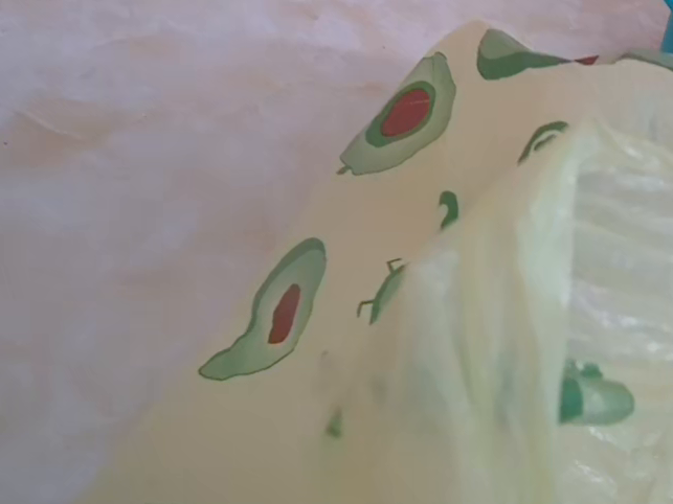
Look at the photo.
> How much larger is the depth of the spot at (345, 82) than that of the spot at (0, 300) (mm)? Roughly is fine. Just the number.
83
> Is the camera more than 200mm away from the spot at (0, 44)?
yep
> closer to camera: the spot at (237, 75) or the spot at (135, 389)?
spot at (135, 389)
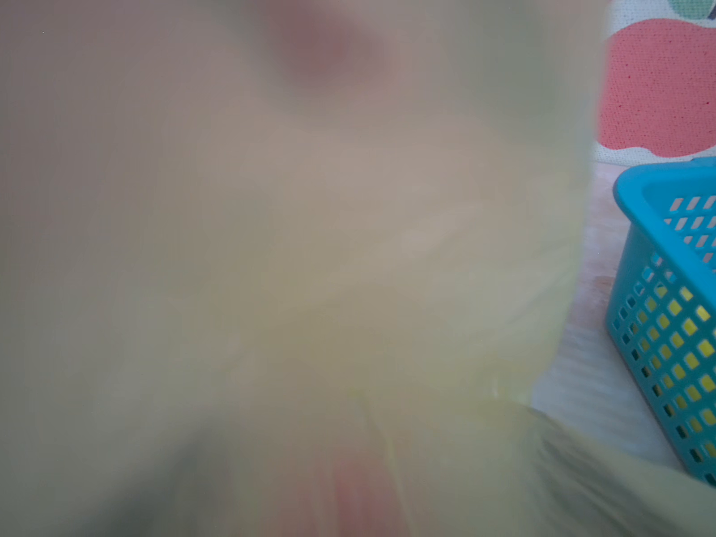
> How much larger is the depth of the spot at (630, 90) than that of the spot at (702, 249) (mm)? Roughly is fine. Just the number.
130
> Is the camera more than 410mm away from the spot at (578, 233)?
nope
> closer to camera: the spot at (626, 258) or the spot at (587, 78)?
spot at (626, 258)
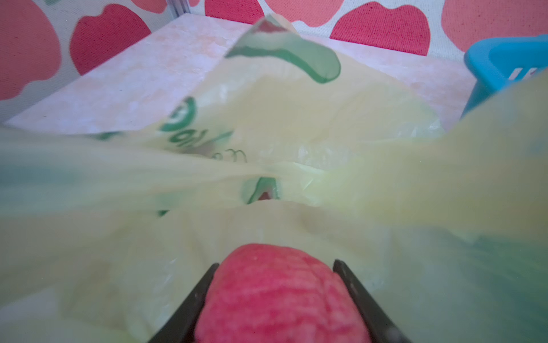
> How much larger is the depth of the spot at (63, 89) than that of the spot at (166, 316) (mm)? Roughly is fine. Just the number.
174
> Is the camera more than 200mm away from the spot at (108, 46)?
yep
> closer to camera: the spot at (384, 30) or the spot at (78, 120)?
spot at (78, 120)
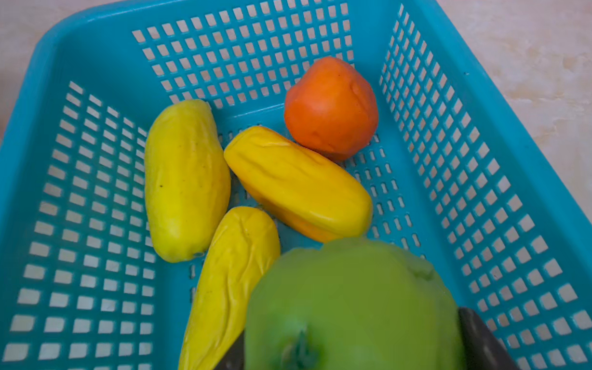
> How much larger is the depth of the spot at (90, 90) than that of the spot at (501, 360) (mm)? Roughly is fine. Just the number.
176
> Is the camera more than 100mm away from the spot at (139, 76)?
yep
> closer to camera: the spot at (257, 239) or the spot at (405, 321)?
spot at (405, 321)
